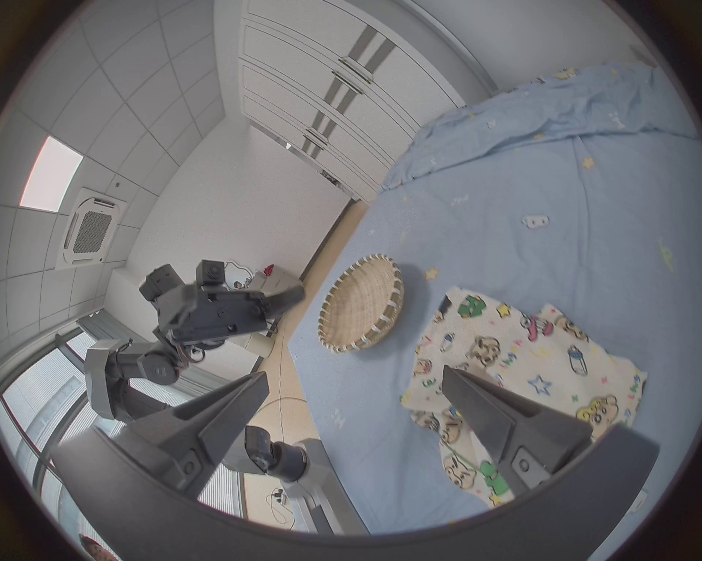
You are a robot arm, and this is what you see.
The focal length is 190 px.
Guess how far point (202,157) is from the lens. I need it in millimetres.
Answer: I'd say 2367 mm.
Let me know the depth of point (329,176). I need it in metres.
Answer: That's 3.301 m.
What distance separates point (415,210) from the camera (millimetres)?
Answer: Roughly 607 mm from the viewpoint.
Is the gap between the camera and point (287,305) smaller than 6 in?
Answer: no
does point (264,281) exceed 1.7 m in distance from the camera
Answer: yes
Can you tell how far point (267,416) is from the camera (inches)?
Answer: The camera is 74.3 in from point (267,416).
